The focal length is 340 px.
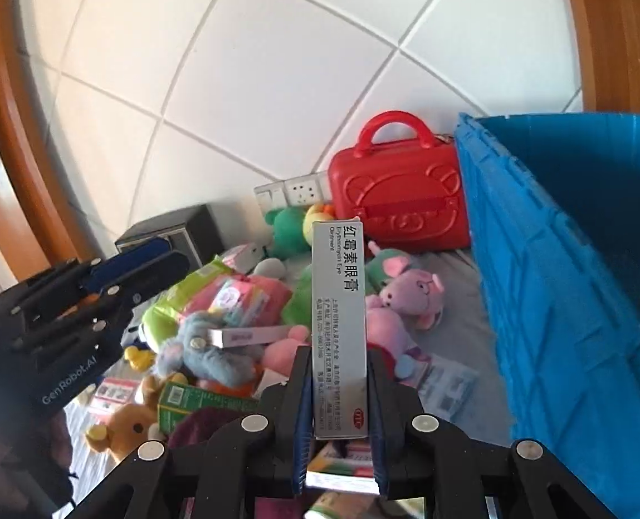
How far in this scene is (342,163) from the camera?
2.156 ft

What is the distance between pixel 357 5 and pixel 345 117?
26.9cm

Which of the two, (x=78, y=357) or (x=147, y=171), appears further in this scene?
(x=147, y=171)

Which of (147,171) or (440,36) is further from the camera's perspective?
(147,171)

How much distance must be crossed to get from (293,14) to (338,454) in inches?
31.61

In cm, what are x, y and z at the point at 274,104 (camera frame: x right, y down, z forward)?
(-10.7, -35.6, 73.3)

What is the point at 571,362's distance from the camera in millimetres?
132

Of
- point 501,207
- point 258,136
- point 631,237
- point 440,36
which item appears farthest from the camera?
point 258,136

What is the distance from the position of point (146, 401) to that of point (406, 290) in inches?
16.84

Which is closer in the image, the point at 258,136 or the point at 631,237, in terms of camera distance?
the point at 631,237

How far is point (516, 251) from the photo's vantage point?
0.762ft

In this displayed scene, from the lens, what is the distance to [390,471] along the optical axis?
60 millimetres

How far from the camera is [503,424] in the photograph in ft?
1.164

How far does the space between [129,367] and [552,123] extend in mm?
953

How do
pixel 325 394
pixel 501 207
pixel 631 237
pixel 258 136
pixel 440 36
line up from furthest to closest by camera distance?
pixel 258 136, pixel 440 36, pixel 631 237, pixel 501 207, pixel 325 394

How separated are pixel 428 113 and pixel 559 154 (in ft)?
1.083

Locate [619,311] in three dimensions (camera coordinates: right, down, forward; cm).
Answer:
(13.1, 2.2, 10.7)

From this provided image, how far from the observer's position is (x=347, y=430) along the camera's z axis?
9.5 cm

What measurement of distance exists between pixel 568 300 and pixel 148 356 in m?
0.720

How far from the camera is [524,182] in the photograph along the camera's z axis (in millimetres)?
234

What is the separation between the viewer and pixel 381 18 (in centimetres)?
60.2

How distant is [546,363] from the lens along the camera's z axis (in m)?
0.173

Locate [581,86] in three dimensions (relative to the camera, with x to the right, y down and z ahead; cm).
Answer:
(64.0, -44.0, 59.0)
